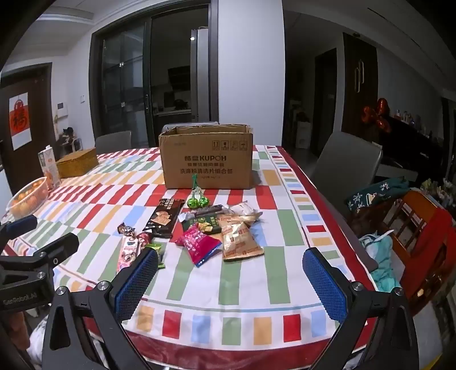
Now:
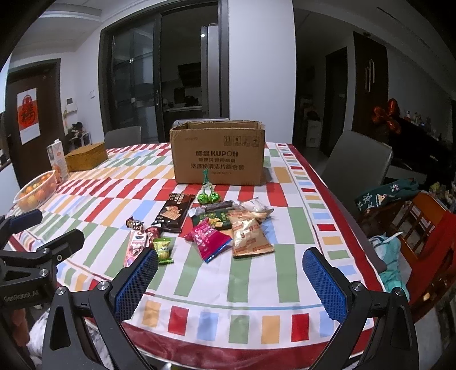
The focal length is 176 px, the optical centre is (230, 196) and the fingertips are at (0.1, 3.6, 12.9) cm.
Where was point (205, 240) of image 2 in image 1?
[196, 245]
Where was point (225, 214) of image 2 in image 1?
[214, 219]
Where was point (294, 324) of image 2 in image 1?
[286, 325]
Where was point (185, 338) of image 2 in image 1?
[180, 342]
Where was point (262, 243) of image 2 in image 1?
[251, 246]
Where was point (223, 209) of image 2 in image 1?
[212, 213]
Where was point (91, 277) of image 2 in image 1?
[86, 284]
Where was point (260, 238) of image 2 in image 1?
[250, 241]
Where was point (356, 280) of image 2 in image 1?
[353, 279]
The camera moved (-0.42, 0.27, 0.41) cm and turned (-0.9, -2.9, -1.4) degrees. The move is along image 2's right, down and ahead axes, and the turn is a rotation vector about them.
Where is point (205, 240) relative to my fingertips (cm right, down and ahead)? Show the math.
Match in image 1: (196, 245)
Lens distortion: small
Without the rotation = (196, 245) rotated by (0.9, 2.9, 1.4) degrees = (204, 241)
Shift in x = 204 - 205 = -1 px, too small to triangulate
Depth by eye ~ 26.4 cm
Right of the camera ~ -3.8 cm
Down from the camera ~ 6.9 cm
From the fingertips = (right, down, depth) - fingertips = (-3.8, 6.9, 26.4) - (0.1, 3.6, 12.9) = (-3.9, 3.3, 13.5) cm
Between the fingers? no
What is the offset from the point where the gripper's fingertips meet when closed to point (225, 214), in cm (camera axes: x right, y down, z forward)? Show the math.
Match in image 1: (214, 219)
Lens distortion: small
Without the rotation = (214, 219) rotated by (0.9, 2.9, 1.4) degrees = (222, 216)
Shift in x = 222 - 225 = -3 px, too small to triangulate
Depth by eye ~ 33.9 cm
Right of the camera = (x - centre x) * depth / focal length = (225 - 230) * 33.9 / 176 = -1.0 cm
Down from the camera = (y - centre y) * depth / focal length = (214 - 196) * 33.9 / 176 = 3.5 cm
From the fingertips = (right, down, depth) - fingertips = (-1.0, 3.5, 33.9) - (0.1, 3.6, 12.9) = (-1.1, -0.1, 21.0) cm
Between the fingers? no
